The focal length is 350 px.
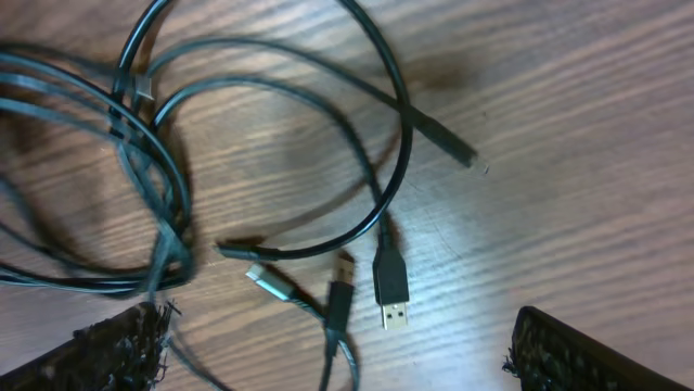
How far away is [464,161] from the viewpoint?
167 millimetres

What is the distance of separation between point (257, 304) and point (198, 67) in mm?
142

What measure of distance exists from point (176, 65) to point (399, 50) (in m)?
0.103

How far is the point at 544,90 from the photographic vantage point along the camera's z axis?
14.9 cm

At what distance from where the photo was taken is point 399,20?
145mm

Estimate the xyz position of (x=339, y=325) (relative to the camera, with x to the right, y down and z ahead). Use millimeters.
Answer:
(-2, 77, 205)

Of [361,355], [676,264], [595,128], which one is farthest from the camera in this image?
[361,355]

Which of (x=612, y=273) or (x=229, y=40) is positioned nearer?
(x=229, y=40)

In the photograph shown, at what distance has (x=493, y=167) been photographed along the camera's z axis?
16.6 cm

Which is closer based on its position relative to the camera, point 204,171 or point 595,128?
point 595,128

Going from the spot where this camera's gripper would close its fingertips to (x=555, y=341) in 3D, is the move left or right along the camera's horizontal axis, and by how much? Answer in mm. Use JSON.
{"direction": "right", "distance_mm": 47}

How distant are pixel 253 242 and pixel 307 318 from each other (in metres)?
0.062

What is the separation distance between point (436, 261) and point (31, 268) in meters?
0.263

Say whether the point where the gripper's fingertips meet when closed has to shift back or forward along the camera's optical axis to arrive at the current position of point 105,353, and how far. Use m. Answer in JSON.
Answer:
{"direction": "back", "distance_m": 0.025}

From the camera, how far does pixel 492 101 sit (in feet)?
0.505

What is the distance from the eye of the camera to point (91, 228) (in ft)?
0.696

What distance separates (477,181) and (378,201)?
49 mm

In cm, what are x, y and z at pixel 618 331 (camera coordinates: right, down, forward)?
(15.6, 7.9, 19.8)

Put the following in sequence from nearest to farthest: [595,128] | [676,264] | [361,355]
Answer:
[595,128] < [676,264] < [361,355]

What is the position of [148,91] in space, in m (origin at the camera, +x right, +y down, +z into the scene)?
(-0.096, -0.050, 0.171)

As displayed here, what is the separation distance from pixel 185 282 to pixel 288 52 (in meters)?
0.155

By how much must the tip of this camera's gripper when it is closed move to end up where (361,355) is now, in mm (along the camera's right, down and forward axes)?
(12, 71, 136)

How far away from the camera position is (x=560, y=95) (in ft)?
0.490

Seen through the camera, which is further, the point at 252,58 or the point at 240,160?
the point at 240,160

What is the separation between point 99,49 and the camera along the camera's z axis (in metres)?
0.165

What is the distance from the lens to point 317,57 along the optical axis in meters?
0.155

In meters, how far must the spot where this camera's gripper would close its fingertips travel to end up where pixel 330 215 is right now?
0.096
